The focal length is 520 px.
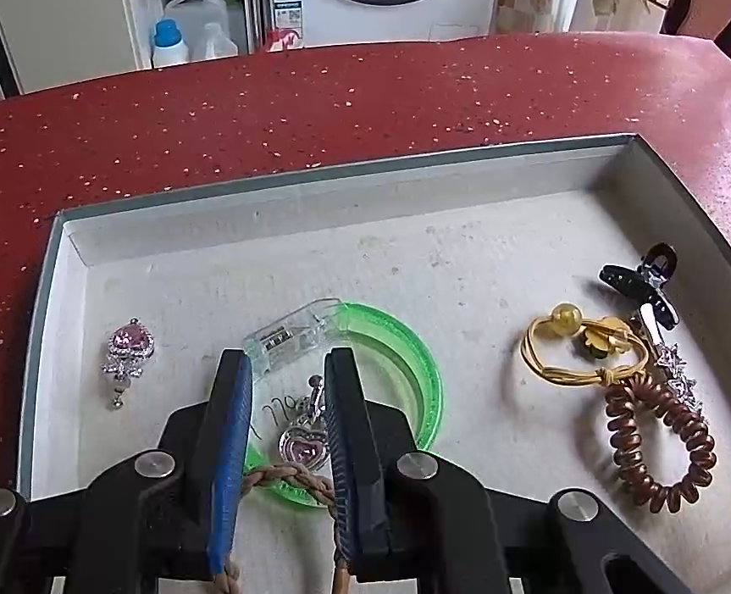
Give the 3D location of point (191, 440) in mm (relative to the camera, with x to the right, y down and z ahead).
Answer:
(-30, 26, 88)

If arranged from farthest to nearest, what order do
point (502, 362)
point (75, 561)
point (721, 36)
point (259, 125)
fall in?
1. point (721, 36)
2. point (259, 125)
3. point (502, 362)
4. point (75, 561)

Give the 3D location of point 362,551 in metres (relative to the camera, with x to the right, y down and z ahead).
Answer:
(0.001, 0.038, 0.071)

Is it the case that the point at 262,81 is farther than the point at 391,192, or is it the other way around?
the point at 262,81

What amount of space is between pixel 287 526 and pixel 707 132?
38.1cm

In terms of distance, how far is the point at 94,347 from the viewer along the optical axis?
18.9 centimetres

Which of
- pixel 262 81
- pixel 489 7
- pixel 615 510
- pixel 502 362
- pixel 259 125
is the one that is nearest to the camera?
pixel 615 510

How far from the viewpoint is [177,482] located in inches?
2.97

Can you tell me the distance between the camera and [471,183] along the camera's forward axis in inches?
9.38

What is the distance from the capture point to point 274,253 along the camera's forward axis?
0.734ft

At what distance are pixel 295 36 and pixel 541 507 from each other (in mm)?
1148

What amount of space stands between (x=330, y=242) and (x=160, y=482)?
0.166 meters

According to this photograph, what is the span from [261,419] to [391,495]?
0.345ft

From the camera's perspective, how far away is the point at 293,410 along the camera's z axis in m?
0.180

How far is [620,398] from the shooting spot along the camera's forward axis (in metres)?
0.174

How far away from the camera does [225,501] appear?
7.7 centimetres

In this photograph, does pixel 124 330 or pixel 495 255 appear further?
pixel 495 255

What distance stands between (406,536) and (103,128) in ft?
0.979

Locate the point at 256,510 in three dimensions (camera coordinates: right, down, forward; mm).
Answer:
(-33, 71, 159)

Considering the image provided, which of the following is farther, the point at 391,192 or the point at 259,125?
the point at 259,125

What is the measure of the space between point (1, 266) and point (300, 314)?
0.517 feet

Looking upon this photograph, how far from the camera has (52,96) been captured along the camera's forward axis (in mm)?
299

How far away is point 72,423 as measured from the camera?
0.167 metres
